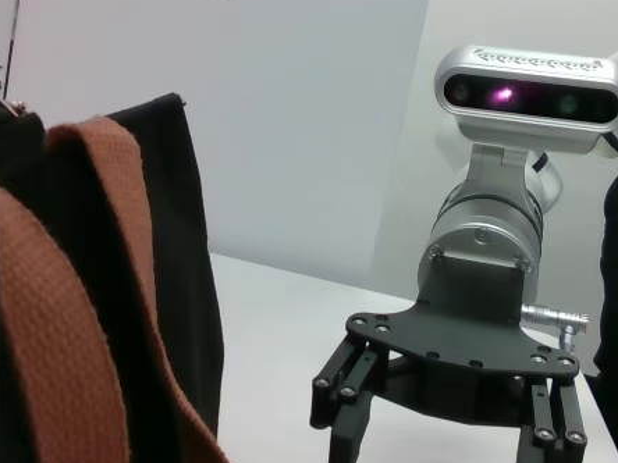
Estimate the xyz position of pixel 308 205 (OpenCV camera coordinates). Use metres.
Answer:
(-0.001, -0.026, 0.838)

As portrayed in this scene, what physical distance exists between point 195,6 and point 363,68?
17.4cm

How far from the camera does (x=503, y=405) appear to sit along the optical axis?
339 mm

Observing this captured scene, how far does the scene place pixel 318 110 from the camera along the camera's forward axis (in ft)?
2.688

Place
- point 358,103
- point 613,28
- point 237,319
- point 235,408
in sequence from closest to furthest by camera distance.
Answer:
point 235,408, point 237,319, point 358,103, point 613,28

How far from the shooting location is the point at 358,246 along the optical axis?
2.768 feet

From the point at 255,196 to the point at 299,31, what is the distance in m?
0.168

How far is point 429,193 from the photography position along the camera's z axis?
1751 millimetres

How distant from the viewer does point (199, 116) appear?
833 mm

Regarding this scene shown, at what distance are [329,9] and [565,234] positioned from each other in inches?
45.38

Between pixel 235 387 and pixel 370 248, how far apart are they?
0.313 m

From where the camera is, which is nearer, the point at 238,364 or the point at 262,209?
the point at 238,364

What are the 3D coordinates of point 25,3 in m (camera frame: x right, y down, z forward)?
(-0.279, -0.226, 0.838)

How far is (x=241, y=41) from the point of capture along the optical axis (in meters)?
0.815

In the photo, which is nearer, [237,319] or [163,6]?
[237,319]

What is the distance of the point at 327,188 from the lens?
834mm

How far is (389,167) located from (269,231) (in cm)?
13.5

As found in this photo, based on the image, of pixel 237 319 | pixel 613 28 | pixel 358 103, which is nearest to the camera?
pixel 237 319

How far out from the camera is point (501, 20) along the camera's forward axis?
1.684 m

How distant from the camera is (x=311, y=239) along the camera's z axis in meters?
0.844

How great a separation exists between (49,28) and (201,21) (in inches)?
6.04

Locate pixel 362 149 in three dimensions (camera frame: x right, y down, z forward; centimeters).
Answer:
(5.2, -8.0, 82.4)

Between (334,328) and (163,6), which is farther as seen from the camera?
(163,6)
